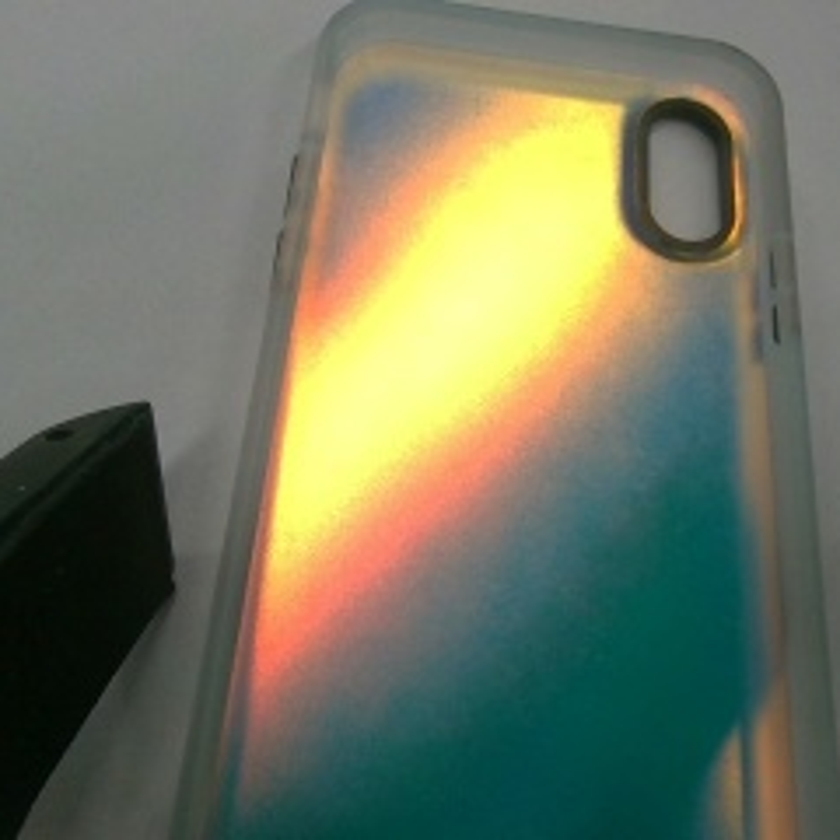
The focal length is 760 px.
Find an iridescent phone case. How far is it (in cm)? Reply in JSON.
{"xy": [516, 645], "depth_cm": 9.7}
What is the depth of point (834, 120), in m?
0.137
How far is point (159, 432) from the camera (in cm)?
10.1
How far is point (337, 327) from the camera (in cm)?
11.0
